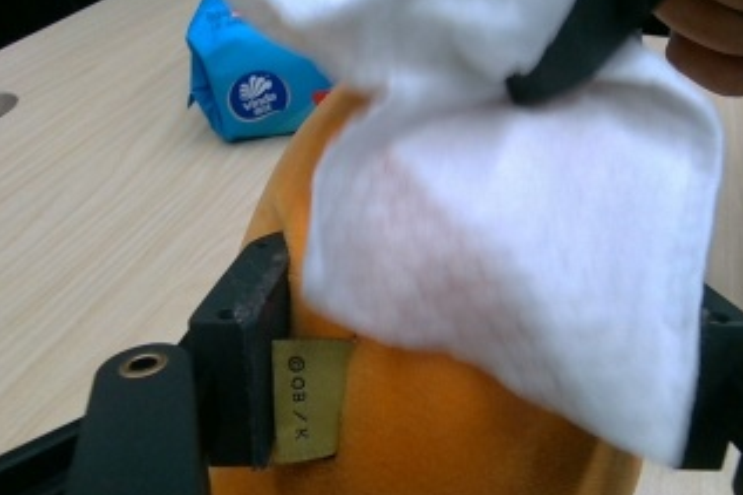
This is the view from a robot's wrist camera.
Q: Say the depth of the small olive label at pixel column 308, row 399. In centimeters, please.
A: 7.8
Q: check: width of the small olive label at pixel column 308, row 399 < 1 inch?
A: Yes
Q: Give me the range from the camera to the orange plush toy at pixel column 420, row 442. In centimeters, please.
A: 7.3
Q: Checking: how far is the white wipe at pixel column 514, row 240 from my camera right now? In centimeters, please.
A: 7.7
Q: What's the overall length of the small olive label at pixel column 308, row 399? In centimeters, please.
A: 1.9
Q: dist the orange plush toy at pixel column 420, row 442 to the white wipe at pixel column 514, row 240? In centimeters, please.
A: 3.3
